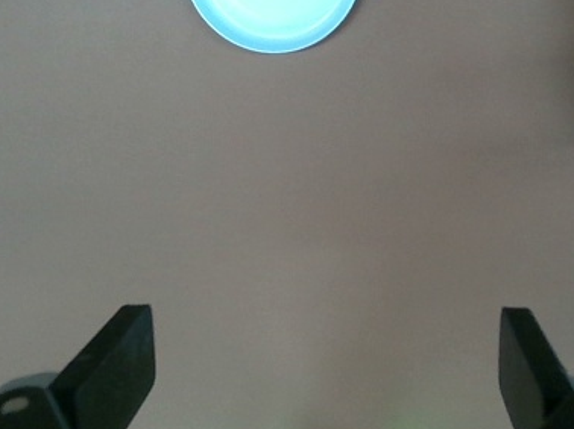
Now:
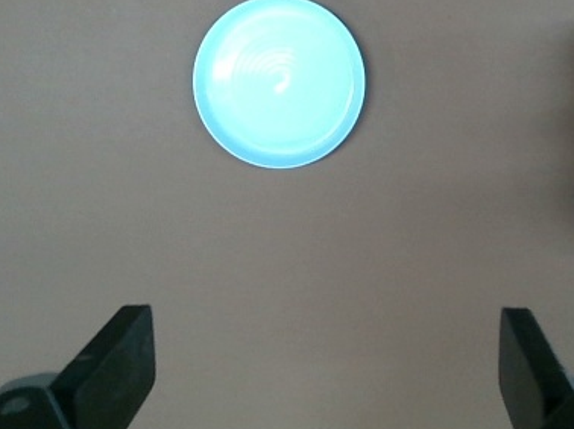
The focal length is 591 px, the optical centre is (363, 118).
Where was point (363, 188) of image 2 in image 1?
[359, 76]
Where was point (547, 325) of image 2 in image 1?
[540, 215]
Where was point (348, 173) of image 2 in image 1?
[344, 60]
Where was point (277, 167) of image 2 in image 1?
[271, 52]
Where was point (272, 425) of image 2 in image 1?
[267, 308]
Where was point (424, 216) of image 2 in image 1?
[421, 104]
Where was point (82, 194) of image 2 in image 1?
[69, 79]
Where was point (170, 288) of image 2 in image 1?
[163, 175]
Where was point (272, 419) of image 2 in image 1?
[267, 303]
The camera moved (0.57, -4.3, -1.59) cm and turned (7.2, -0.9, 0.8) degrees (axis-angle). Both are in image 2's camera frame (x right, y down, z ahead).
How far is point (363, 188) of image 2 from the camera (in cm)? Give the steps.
Same point in image 1: (359, 76)
Lens distortion: small
Without the rotation = (359, 76) rotated by (-7.2, 0.9, -0.8) degrees = (368, 150)
Disparity in y = 150 - 188 = -38 px
Pixels from centre = 150 - 118 = 32 px
Depth = (focal length * move down - pixels from centre * move ahead) / disparity = (591 * (-4.3) - 32 * (-1.59)) / (-38) = (-2541.3 - (-50.88)) / (-38) = -2490.42 / (-38) = 65.5 cm
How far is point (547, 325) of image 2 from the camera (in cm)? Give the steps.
Same point in image 1: (540, 215)
Lens distortion: small
Without the rotation = (540, 215) rotated by (-7.2, 0.9, -0.8) degrees = (557, 291)
Disparity in y = 291 - 325 = -34 px
Pixels from centre = 291 - 118 = 173 px
Depth = (focal length * move down - pixels from centre * move ahead) / disparity = (591 * (-4.3) - 173 * (-1.59)) / (-34) = (-2541.3 - (-275.07)) / (-34) = -2266.23 / (-34) = 66.7 cm
